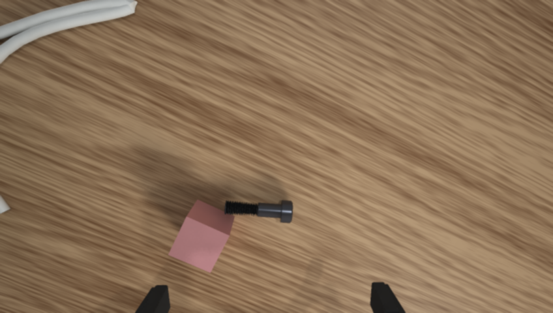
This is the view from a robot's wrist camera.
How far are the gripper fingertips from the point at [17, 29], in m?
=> About 0.210 m.
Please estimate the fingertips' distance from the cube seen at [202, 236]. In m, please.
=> 0.065 m from the fingertips.
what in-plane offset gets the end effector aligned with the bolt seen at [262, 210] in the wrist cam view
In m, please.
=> 0.006 m left and 0.012 m up, then it's aligned.
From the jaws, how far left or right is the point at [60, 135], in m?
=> About 0.140 m left.
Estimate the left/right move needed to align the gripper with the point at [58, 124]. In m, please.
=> Close to 0.140 m left.
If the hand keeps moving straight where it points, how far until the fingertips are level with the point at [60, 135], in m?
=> The point at [60, 135] is 0.078 m ahead.
